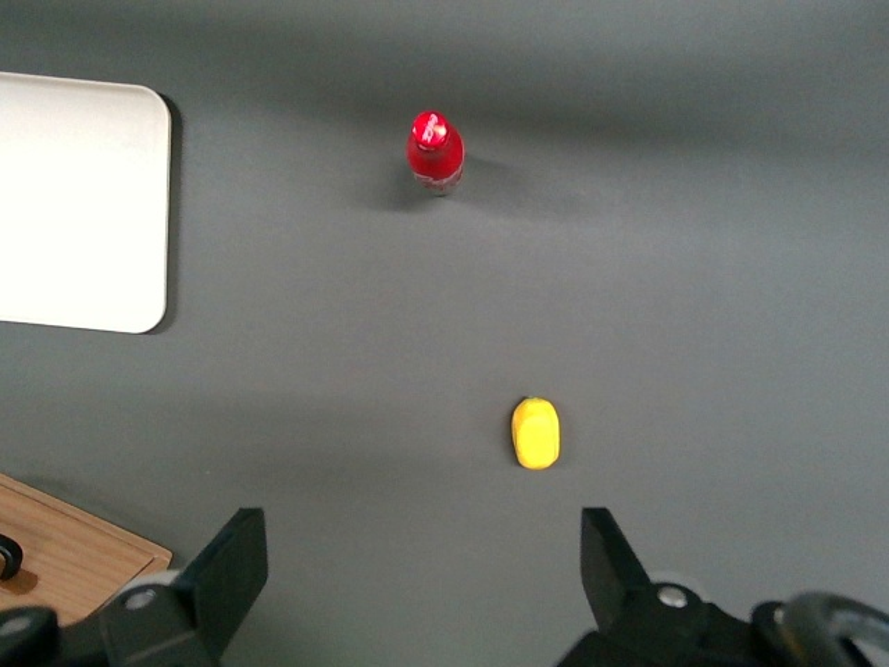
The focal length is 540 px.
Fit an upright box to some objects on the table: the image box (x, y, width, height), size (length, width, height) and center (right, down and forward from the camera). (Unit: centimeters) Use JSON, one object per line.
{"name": "red bottle", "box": [406, 111, 59, 84], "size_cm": [4.5, 4.5, 17.2], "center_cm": [-0.5, -15.3, 49.4]}
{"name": "yellow oval object", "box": [511, 397, 49, 73], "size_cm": [7.4, 4.8, 4.0], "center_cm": [9.8, 10.6, 58.8]}

